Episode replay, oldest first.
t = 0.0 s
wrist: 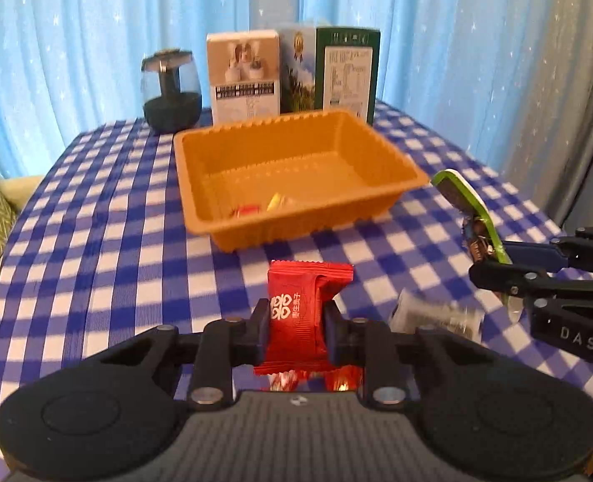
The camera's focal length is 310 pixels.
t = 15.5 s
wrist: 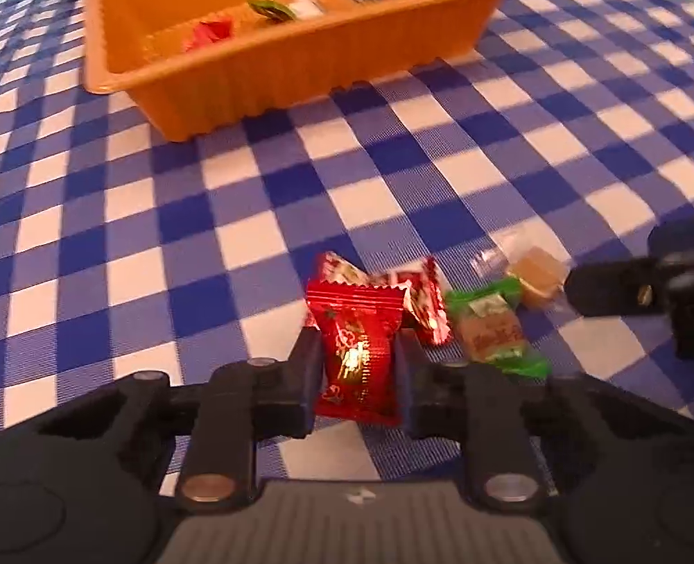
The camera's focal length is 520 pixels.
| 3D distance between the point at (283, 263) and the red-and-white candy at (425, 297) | 0.07 m. |
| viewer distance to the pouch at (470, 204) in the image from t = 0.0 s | 0.17 m. |
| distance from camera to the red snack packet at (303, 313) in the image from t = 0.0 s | 0.14 m. |
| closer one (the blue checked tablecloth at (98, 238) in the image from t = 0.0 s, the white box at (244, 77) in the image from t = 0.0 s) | The blue checked tablecloth. |
